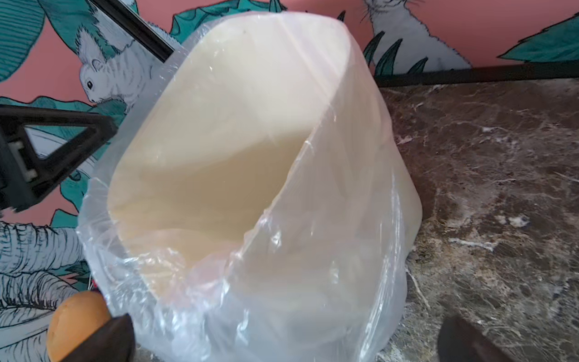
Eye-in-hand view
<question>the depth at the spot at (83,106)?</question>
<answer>Roughly 24.3 in.</answer>
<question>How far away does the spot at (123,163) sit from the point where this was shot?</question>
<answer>Roughly 10.5 in.</answer>
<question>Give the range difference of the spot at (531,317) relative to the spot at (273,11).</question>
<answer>Roughly -7.6 in.</answer>
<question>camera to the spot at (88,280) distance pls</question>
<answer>Roughly 26.8 in.</answer>
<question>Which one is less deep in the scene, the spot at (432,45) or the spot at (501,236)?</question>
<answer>The spot at (501,236).</answer>
